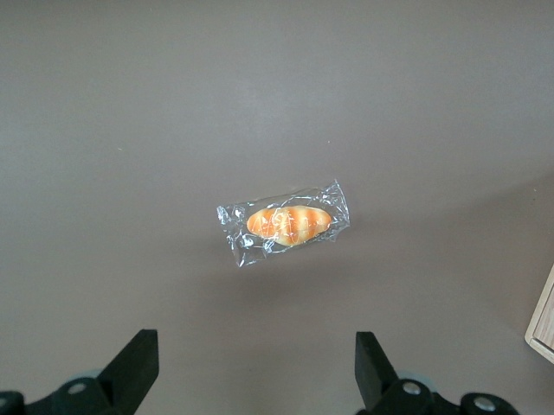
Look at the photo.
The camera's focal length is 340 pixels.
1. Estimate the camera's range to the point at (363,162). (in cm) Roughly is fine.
~53 centimeters
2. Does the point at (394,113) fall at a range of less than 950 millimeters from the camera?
yes
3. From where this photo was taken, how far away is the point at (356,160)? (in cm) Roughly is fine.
~53 centimeters
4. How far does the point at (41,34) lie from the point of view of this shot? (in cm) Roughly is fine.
~49 centimeters
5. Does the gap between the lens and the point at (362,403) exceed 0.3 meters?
yes
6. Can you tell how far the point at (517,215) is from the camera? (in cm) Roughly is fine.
~55 centimeters
